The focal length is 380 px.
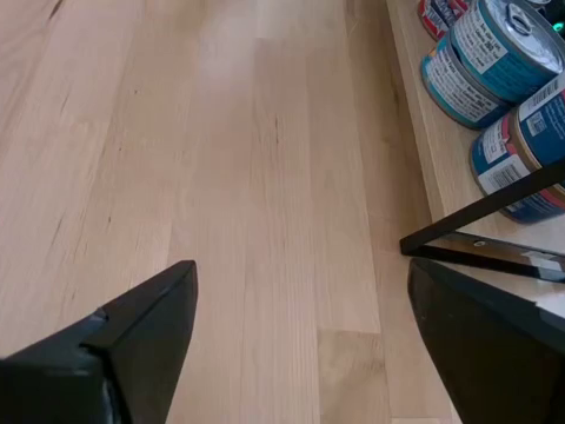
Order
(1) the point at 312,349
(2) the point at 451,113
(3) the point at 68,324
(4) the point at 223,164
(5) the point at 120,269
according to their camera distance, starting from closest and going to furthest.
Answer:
(3) the point at 68,324
(5) the point at 120,269
(1) the point at 312,349
(4) the point at 223,164
(2) the point at 451,113

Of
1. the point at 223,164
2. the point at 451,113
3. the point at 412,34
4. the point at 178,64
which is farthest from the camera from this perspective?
the point at 412,34

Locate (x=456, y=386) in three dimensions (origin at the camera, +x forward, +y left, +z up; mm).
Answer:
(87, -39, -39)

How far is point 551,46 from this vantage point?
27.4 cm

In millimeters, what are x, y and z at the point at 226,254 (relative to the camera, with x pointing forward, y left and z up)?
(228, 34, -26)

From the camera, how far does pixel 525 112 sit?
0.825 feet

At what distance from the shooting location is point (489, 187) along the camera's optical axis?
0.898 feet

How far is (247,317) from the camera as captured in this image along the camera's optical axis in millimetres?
217

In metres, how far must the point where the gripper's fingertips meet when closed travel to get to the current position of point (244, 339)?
0.117

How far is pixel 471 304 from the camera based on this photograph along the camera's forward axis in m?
0.080

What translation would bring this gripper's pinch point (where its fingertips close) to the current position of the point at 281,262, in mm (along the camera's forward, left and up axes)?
(132, 7, -13)

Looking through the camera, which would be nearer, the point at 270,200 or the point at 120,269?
the point at 120,269

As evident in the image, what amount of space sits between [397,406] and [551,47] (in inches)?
10.37

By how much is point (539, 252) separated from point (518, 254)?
19 mm

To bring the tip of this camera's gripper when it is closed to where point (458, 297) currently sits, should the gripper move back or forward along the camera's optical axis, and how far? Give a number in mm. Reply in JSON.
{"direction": "back", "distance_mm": 25}

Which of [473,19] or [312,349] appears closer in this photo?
[312,349]

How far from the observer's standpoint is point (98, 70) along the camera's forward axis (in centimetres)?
24.7

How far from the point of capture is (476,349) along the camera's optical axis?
3.12 inches

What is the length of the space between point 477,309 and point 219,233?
0.565 feet

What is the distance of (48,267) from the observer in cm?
18.6

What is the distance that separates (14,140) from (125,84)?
78 millimetres

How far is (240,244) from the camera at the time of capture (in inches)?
9.26

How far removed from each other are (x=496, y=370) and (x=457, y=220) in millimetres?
182

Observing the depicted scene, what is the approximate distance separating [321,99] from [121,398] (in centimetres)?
29.5

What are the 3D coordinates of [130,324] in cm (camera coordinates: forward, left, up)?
(6.8, 2.8, -2.0)

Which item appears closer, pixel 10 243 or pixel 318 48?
pixel 10 243

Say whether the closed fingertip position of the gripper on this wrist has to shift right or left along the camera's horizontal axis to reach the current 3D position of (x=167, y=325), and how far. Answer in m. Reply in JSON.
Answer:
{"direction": "left", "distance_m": 0.031}
